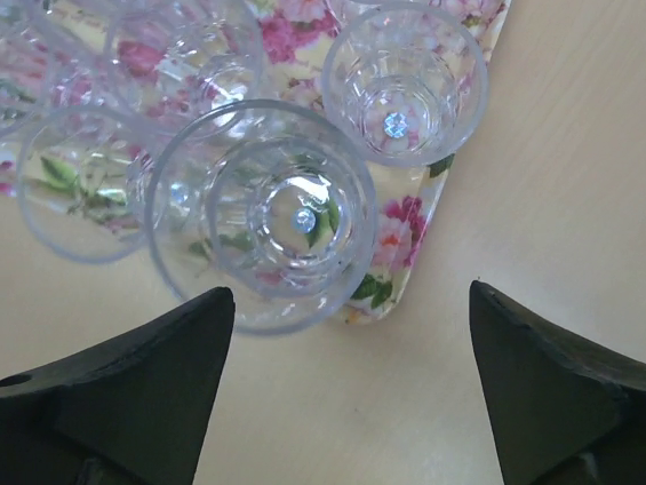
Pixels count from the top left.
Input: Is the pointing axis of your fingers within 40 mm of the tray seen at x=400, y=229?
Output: no
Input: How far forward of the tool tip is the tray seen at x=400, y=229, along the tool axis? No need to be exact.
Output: Something like 79 mm.
